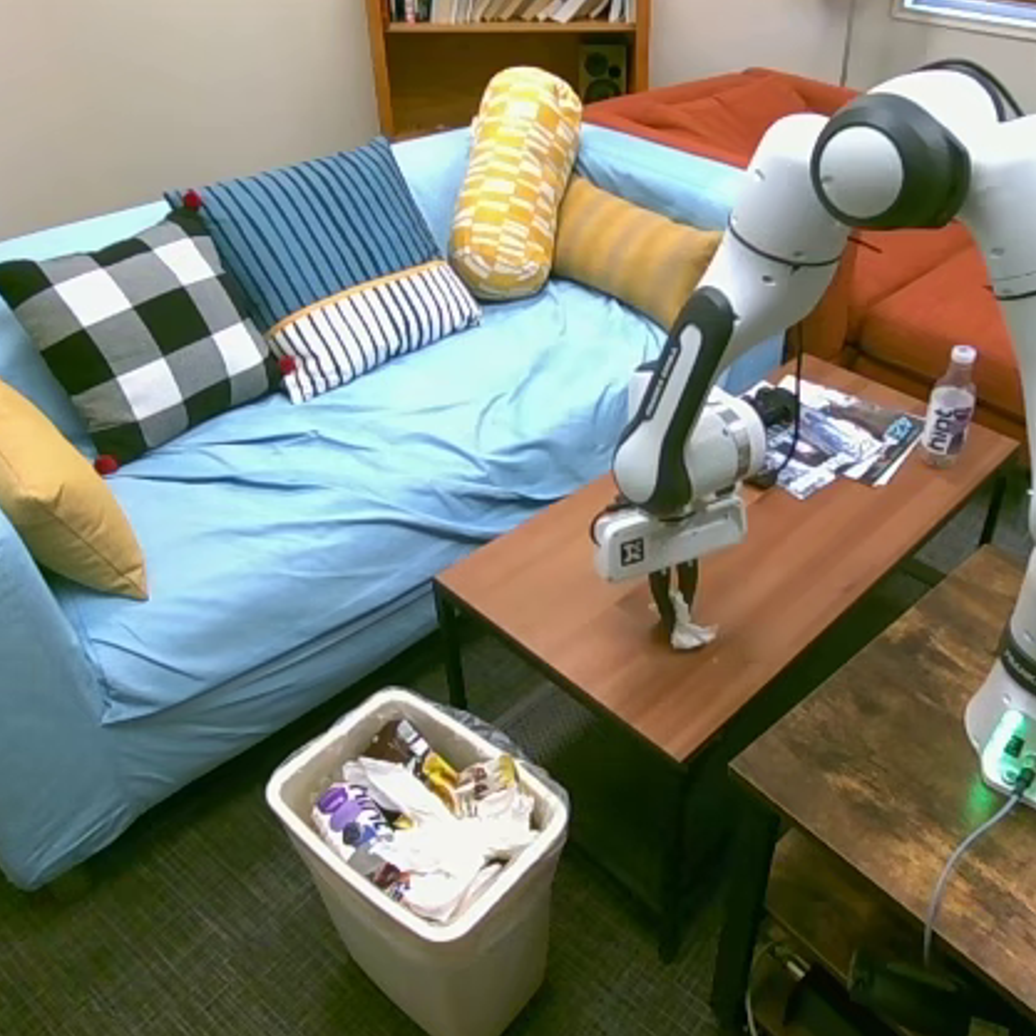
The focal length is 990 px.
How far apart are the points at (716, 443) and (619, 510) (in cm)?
18.1
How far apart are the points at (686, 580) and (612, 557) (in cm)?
12.1
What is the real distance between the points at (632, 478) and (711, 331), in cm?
18.4
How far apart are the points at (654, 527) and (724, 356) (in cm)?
30.8
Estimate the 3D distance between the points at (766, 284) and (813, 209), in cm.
7.9
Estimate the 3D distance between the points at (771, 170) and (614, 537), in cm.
46.7
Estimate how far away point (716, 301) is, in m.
0.912
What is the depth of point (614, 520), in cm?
115.8
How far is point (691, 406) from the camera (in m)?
0.951
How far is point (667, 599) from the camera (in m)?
1.221
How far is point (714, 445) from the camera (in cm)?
102.4
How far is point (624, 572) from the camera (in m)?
1.170
